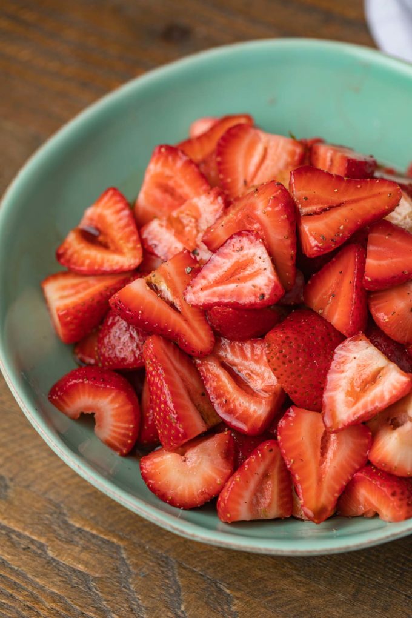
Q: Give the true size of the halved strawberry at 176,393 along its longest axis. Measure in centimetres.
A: 3.5 cm
